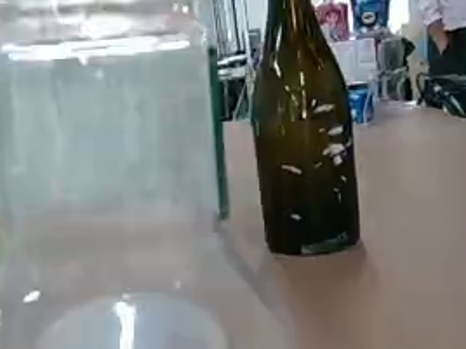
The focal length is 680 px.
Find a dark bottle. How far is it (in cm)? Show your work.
Position in the image: (299, 103)
Edge pixels: (258, 76), (337, 68)
Size in pixels = sqrt((337 - 258)^2 + (76 - 68)^2) = 79 px
Real size: about 6.6 cm
Depth = focal length * real size / size in pixels = 680 * 6.6 / 79 = 56.8 cm
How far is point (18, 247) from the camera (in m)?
0.098
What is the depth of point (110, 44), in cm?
9.4
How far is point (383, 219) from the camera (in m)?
0.656
